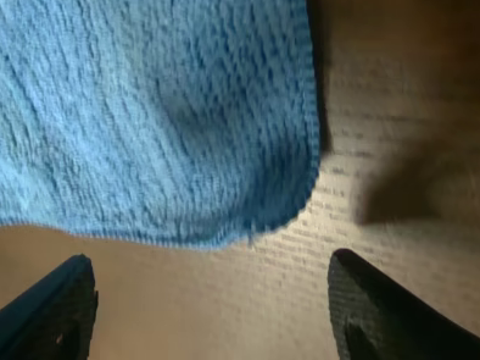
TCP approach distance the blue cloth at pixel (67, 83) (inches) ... 2
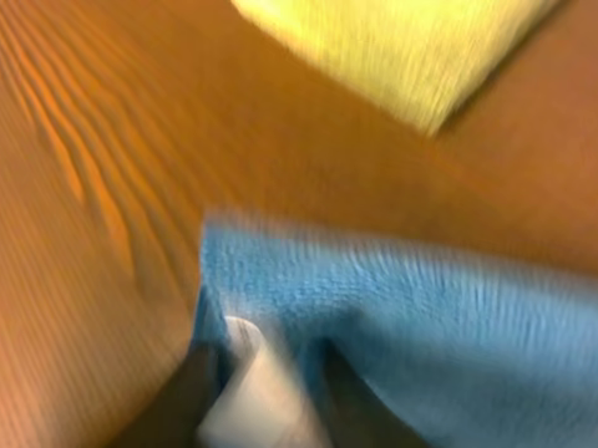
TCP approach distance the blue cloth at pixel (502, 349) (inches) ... 1
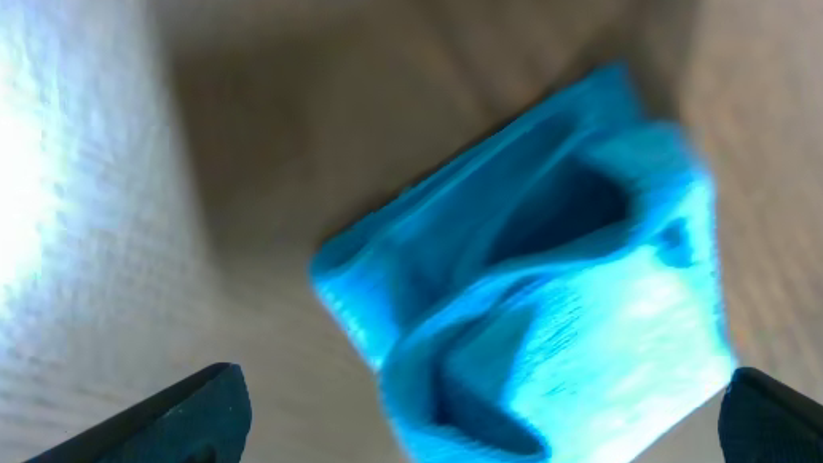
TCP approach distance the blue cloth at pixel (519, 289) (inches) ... 2
